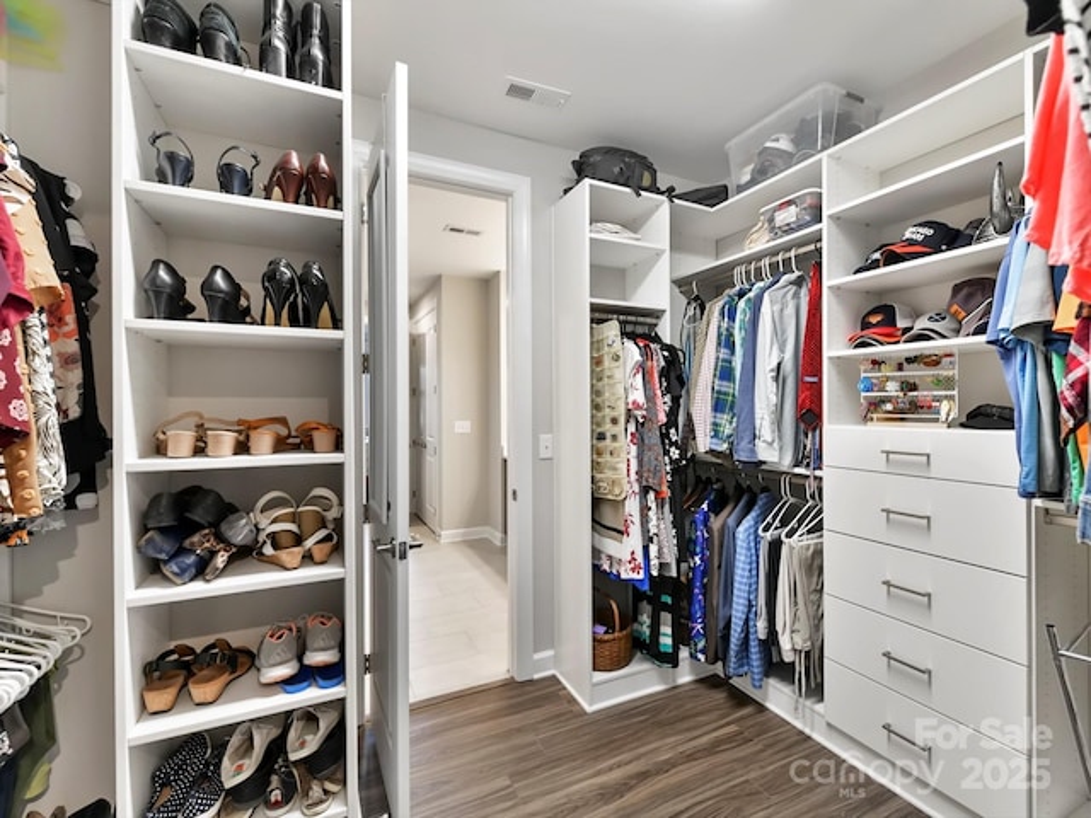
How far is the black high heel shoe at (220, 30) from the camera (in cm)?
118.3
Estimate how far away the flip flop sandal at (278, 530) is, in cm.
128.9
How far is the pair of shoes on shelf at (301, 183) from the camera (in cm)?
129.1
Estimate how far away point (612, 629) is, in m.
2.09
